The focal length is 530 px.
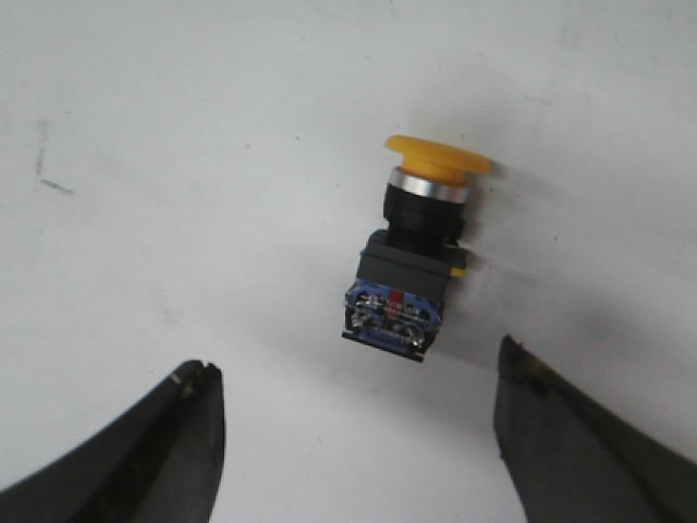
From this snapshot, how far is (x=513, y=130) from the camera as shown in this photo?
20.7cm

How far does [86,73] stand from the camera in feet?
0.778

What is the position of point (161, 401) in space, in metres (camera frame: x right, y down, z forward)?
(-0.032, 0.026, 0.093)

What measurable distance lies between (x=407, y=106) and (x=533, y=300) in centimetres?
9.2

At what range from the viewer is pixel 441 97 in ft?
0.690

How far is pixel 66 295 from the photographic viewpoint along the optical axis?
256 mm

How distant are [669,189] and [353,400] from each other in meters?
0.150

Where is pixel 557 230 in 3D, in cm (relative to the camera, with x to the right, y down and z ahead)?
(8.2, -0.7, 20.9)

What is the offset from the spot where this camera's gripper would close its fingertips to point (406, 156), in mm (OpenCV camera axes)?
(19, -64, 72)

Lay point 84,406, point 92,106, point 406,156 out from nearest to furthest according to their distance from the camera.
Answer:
point 406,156, point 92,106, point 84,406

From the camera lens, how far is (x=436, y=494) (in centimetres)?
23.4

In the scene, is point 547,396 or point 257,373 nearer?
point 547,396

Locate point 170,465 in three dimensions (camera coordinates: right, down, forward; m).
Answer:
(-0.029, 0.036, 0.089)

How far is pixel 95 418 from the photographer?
0.863 ft

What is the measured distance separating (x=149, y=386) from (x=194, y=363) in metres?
0.162

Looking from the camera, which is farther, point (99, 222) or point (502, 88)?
point (99, 222)

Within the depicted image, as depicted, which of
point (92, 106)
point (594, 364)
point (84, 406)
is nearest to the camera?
point (594, 364)

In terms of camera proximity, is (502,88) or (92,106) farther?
(92,106)

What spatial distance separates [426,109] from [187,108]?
0.332 feet

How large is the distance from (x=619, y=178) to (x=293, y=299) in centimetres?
13.8

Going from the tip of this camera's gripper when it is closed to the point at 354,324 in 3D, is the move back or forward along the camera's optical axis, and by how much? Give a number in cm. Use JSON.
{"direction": "forward", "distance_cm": 8.7}

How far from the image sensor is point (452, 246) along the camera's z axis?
199mm

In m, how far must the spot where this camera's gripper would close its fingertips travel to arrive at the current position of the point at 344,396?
0.124

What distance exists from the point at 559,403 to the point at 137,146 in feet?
0.682

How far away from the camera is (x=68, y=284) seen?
0.255 metres

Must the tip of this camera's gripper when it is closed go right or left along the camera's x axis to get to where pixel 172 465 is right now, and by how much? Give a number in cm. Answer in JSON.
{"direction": "left", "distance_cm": 3.2}

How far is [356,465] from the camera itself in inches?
9.44
